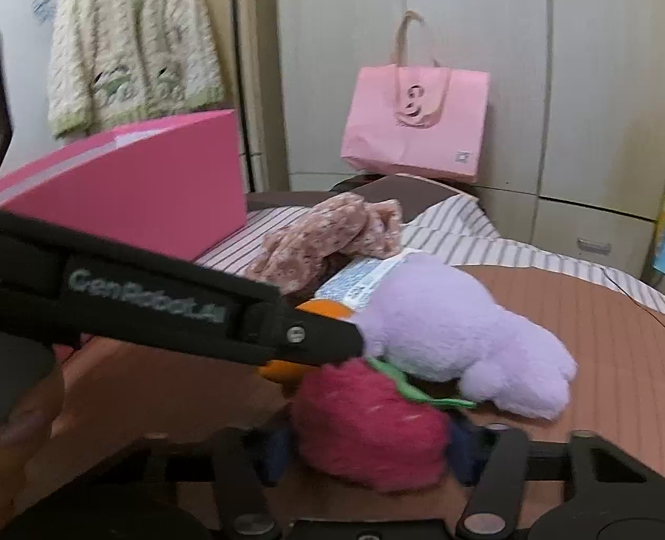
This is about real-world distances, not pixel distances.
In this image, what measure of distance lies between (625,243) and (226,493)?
3.643 feet

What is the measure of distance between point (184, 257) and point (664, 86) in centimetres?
104.3

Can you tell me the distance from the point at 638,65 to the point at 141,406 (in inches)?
42.42

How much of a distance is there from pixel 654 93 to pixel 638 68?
0.235ft

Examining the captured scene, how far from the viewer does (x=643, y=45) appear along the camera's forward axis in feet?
1.929

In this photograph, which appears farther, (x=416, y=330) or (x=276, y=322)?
(x=416, y=330)

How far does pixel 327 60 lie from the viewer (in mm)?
941

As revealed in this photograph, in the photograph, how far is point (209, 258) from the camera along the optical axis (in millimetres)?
314

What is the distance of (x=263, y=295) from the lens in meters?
0.093

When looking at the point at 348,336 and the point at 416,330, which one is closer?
the point at 348,336

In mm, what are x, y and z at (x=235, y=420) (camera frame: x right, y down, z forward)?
(-45, 67, 166)

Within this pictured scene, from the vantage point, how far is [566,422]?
147mm

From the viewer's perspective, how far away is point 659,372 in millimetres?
167

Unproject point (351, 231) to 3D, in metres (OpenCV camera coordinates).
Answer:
(0.011, -0.022, 0.226)

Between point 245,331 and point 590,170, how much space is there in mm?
993

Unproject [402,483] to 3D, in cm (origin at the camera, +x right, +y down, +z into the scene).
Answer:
(2.1, 6.7, 10.9)

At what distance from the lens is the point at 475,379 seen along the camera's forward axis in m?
0.138

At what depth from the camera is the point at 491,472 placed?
0.215ft

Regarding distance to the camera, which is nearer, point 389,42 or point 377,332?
point 377,332

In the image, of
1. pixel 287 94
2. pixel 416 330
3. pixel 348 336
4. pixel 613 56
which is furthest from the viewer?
pixel 287 94

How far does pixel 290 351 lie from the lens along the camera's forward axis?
0.344 feet

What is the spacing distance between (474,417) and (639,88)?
965 millimetres

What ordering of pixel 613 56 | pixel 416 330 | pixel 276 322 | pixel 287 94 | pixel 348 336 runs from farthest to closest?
pixel 287 94, pixel 613 56, pixel 416 330, pixel 348 336, pixel 276 322
